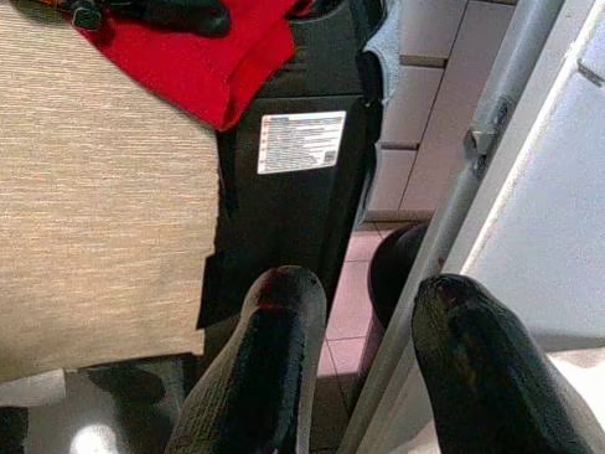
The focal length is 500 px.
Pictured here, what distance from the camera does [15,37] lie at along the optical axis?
0.277 meters

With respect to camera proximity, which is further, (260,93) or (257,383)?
(260,93)

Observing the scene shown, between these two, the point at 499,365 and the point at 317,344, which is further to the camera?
the point at 317,344

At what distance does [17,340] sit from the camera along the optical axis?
39.5 centimetres

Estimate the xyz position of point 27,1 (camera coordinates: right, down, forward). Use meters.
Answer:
(-0.143, -0.117, 0.270)

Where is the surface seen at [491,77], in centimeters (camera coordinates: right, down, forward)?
(13.2, -10.4, 34.4)

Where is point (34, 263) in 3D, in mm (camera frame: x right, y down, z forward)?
(-189, 26, 358)

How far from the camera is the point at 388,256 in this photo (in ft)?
2.527

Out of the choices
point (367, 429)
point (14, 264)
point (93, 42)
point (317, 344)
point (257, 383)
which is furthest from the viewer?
point (367, 429)

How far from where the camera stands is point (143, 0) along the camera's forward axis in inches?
10.56

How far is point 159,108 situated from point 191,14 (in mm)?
63

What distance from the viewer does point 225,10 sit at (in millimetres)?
298

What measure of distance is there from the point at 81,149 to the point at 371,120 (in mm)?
207

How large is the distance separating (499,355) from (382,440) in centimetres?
55.1

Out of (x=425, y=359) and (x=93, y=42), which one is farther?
(x=93, y=42)

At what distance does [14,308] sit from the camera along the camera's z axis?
0.376 m

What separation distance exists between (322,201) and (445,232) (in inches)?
4.26

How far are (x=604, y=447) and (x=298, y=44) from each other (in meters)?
0.314

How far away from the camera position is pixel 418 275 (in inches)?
18.30

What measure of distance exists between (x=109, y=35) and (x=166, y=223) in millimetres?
136

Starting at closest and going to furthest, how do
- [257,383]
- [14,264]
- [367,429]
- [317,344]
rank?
1. [257,383]
2. [317,344]
3. [14,264]
4. [367,429]

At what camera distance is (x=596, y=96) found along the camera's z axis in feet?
0.889

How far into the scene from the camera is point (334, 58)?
1.139 feet
